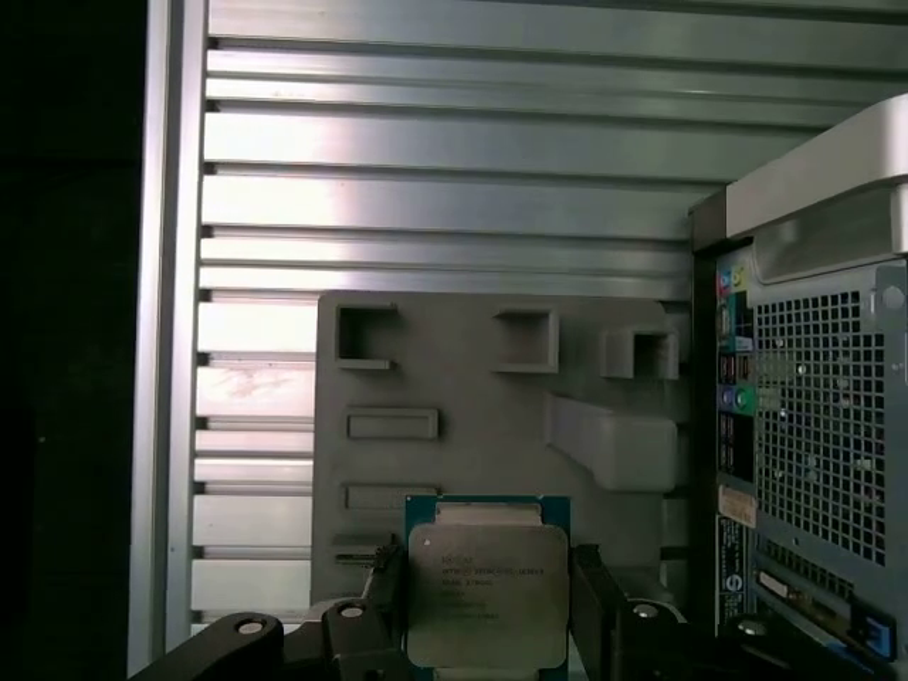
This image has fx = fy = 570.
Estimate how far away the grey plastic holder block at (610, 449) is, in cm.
22.0
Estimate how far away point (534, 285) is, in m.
0.359
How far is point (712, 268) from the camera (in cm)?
34.4
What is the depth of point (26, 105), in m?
1.154
